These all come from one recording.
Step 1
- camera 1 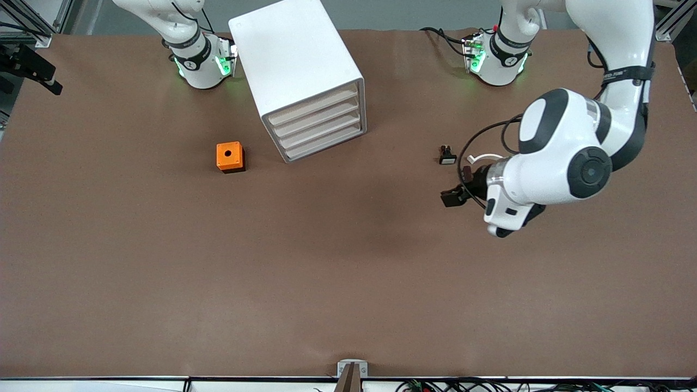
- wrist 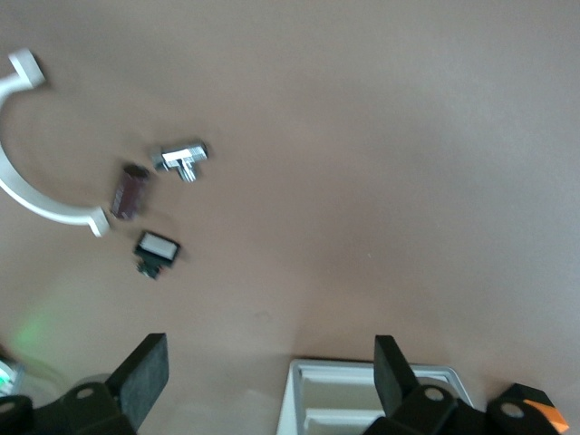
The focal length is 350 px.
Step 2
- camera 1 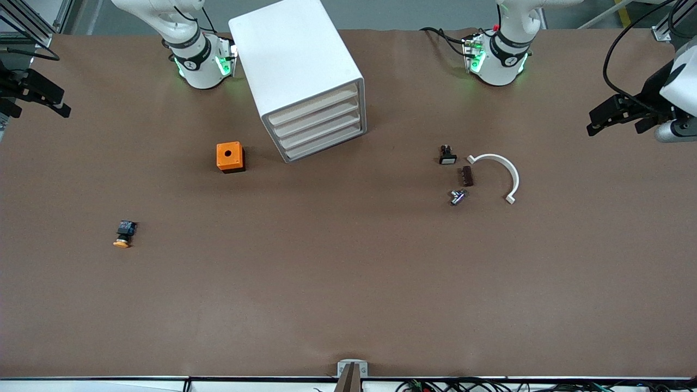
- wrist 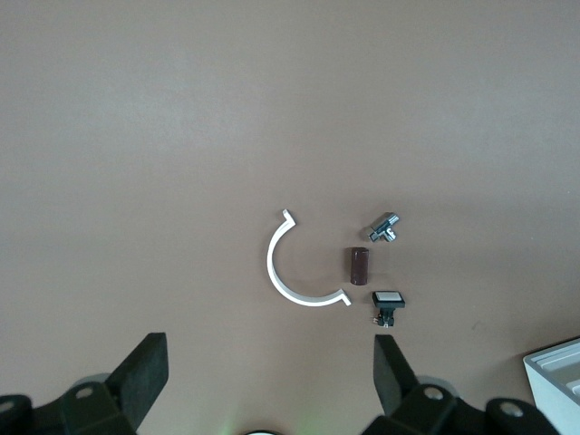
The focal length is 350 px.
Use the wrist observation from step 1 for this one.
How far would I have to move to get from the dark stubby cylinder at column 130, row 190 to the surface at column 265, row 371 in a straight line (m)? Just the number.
0.379
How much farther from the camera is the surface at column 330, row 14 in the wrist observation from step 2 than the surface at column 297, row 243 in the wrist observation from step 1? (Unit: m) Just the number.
0.083
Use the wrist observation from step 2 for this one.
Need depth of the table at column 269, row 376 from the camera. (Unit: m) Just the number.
0.663
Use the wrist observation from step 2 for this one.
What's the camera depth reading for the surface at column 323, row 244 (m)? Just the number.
0.614
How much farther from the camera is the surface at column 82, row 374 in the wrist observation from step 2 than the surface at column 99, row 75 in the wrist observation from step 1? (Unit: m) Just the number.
0.312
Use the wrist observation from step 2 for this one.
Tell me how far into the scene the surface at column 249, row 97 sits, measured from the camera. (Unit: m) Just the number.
0.566
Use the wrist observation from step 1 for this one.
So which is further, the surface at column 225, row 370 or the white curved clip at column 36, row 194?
surface at column 225, row 370
